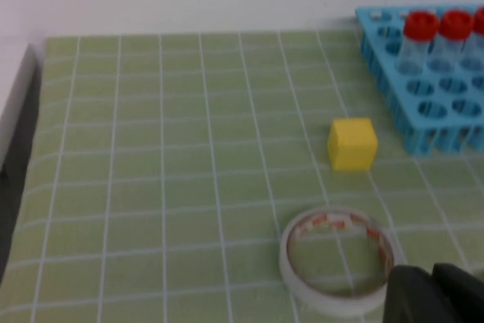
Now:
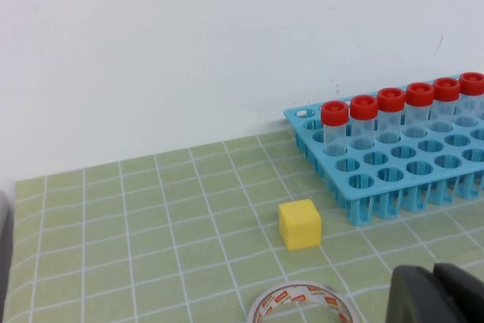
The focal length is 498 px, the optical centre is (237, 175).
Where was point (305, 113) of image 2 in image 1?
[379, 14]
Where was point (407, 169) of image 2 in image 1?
out of view
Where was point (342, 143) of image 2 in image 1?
[418, 61]
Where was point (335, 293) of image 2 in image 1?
[379, 227]
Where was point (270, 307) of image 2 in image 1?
[306, 229]
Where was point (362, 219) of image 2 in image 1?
[421, 149]
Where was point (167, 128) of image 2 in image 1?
[218, 6]
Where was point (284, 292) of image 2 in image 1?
[324, 216]
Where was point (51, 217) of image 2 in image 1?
[82, 85]
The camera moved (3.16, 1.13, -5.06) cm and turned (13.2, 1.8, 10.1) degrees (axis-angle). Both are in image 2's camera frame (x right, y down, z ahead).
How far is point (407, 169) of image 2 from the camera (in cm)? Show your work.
Same point in image 1: out of view, so can't triangulate
Depth ≈ 55.9 cm
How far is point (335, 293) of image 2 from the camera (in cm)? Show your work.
Same point in image 1: (379, 227)
Lens distortion: small
Corrected for the turn = (379, 227) rotated by (-13.2, -1.8, -10.1) degrees = (386, 320)
Shift in x = 386 − 335 = 51 px
Pixels from centre = 386 − 237 = 149 px
Depth = (focal length × move right − pixels from centre × move ahead) ÷ shift = (498 × 3.16 − 149 × (-5.06)) ÷ 51 = (1573.68 − (-753.94)) ÷ 51 = 2327.62 ÷ 51 = 45.6 cm
